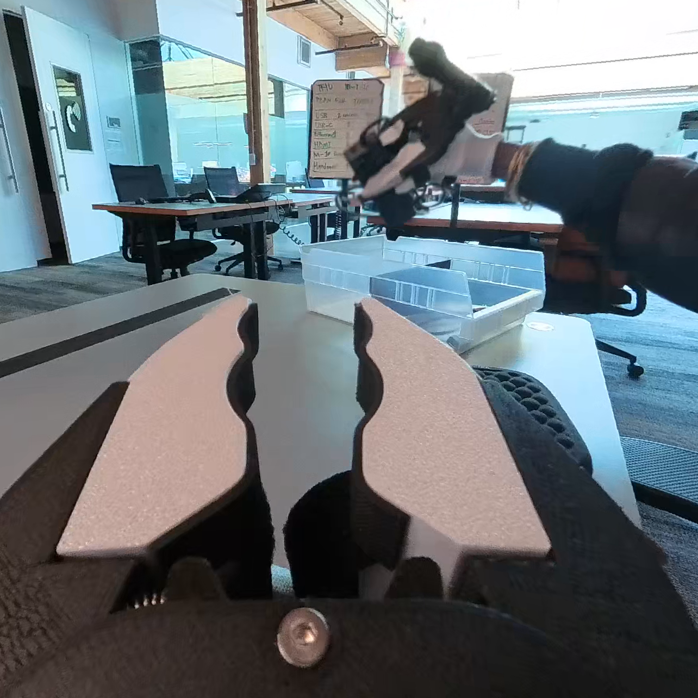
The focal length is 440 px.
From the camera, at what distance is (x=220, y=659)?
1.87 inches

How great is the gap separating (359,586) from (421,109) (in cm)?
52.6

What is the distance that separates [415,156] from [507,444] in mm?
512

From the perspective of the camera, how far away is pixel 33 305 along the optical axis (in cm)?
308.7

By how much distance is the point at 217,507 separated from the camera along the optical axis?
0.067 m

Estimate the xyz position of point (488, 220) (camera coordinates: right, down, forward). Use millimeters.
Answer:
(517, -496, 1721)

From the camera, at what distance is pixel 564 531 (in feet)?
0.225

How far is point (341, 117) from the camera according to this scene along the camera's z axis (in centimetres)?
151.2

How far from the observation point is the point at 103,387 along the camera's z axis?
16.51 inches

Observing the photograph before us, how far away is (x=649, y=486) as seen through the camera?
40.2 cm

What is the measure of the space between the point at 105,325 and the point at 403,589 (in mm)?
648

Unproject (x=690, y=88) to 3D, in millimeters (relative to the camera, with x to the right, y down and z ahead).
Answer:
(3545, -2760, 4917)

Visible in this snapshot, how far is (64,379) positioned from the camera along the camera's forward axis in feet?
1.413

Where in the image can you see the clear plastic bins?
[424,282]

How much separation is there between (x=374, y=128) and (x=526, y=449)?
57.7 centimetres
